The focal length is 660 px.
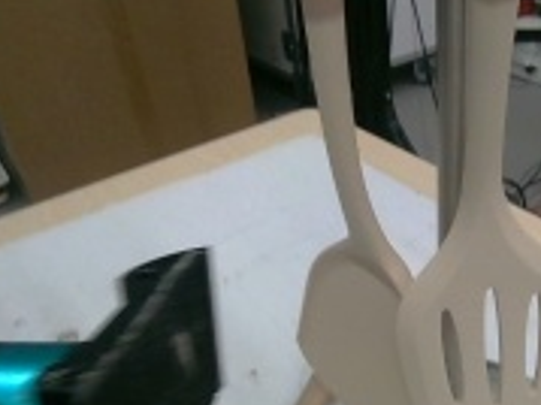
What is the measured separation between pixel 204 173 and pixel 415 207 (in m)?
0.241

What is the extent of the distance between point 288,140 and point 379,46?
0.801 metres

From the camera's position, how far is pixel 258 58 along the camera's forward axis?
2.579 meters

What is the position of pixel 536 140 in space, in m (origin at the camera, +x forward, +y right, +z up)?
(2.051, 0.863, 0.206)

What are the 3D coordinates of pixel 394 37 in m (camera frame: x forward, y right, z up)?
(2.458, 0.467, 0.610)

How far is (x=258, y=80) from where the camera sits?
2653mm

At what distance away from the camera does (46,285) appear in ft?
1.949

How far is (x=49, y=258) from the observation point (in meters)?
0.632

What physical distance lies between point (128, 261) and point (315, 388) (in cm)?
25.4

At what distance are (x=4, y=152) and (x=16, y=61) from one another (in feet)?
1.461

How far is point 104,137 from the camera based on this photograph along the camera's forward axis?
2079 millimetres

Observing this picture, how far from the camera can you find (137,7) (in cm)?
197.2

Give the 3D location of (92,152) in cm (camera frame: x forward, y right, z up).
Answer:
(208.1, -51.2, 14.1)

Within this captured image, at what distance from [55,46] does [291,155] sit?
4.521 ft

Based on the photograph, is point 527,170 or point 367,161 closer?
point 367,161

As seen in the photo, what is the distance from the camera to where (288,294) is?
529 millimetres

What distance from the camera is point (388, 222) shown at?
1.958ft

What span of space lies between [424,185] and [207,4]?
5.092ft

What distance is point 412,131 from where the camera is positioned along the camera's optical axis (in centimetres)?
223.2
